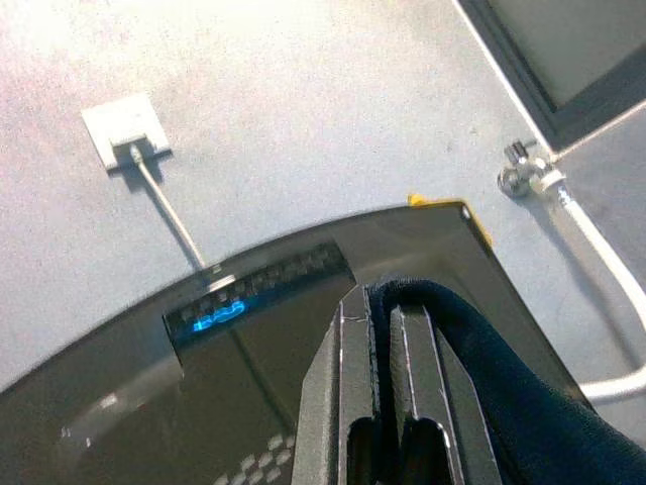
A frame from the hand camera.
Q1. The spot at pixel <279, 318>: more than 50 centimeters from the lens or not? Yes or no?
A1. no

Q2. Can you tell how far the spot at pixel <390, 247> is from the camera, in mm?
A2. 358 millimeters

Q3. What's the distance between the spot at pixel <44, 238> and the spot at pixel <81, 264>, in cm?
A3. 4.9 centimeters

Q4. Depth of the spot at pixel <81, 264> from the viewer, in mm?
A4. 449 millimeters

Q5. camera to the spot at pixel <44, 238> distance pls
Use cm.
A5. 44.9 centimeters

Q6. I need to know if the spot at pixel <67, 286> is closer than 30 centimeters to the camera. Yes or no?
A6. no

